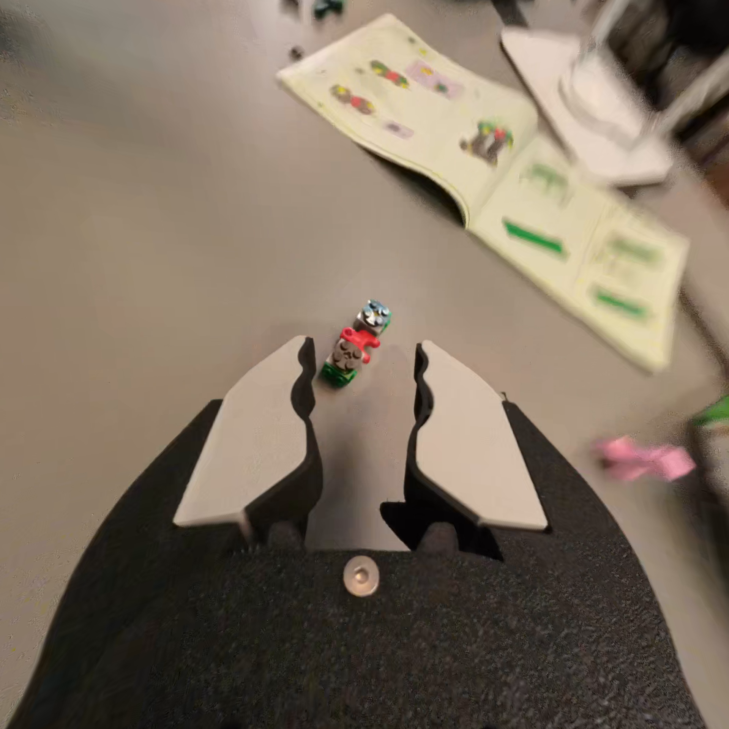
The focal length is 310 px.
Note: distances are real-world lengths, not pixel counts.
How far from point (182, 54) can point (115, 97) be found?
0.064 m

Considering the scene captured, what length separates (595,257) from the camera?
279 mm

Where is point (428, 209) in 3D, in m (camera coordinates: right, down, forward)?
(0.051, -0.123, 0.243)

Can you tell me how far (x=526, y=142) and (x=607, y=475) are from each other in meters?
0.309

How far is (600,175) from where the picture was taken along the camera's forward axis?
1.063ft

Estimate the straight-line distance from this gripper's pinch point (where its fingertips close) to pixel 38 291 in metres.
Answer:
0.165

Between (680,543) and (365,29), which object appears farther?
(365,29)

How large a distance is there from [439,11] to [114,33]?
33.1cm

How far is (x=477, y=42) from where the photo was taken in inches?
13.51

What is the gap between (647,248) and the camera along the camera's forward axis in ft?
1.003

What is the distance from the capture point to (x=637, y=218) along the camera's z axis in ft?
1.044

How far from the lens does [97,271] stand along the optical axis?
6.40 inches

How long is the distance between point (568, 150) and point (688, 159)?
277.8 centimetres

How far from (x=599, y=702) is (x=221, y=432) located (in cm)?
8.3

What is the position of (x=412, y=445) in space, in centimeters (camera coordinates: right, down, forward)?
(1.2, 2.1, 7.8)

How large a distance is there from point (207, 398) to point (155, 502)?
10.4 cm

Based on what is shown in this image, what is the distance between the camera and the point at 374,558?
0.170 ft

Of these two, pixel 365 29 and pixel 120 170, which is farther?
pixel 365 29

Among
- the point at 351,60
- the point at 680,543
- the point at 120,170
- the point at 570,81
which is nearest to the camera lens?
the point at 120,170

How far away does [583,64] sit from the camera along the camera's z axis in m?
0.385

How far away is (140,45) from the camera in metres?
0.212

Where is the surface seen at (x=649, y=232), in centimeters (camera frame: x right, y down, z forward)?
(29.5, -13.6, 31.6)

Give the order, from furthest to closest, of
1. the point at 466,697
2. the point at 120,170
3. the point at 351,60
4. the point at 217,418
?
1. the point at 351,60
2. the point at 120,170
3. the point at 217,418
4. the point at 466,697

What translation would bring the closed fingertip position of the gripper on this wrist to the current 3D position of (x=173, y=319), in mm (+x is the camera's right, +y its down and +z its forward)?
(-104, -15, 23)

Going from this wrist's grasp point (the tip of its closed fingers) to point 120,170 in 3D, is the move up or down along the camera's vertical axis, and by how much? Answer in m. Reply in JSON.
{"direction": "up", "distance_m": 0.106}

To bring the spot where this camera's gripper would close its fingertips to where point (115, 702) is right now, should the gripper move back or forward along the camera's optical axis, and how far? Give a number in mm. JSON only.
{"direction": "back", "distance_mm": 106}
